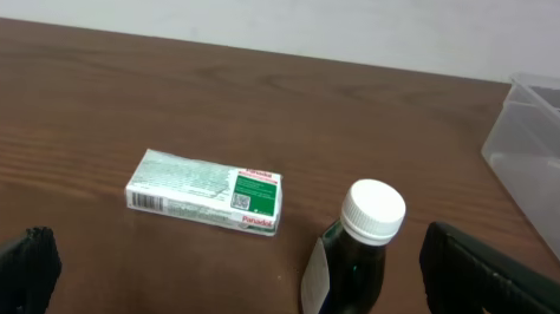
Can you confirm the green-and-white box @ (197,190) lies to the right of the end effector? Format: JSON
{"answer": false}
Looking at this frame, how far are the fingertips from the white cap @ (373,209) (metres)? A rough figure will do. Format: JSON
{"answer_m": 0.13}
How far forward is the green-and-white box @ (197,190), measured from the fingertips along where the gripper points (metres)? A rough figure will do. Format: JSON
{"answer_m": 0.17}
